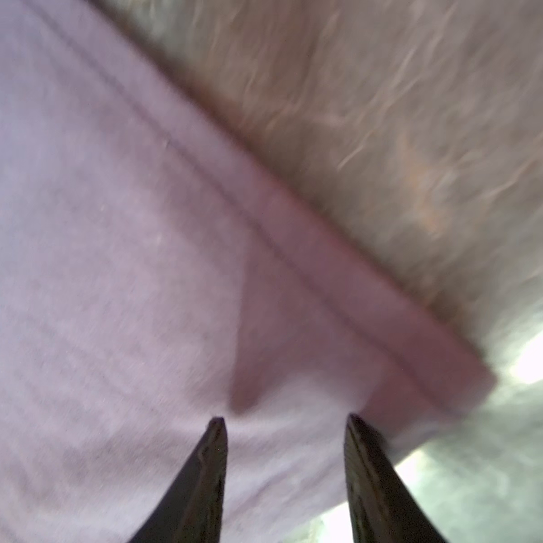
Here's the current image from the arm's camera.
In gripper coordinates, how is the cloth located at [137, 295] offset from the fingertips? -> Left 0.057 m, then up 0.026 m, then forward 0.038 m.
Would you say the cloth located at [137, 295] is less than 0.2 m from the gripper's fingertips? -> Yep.
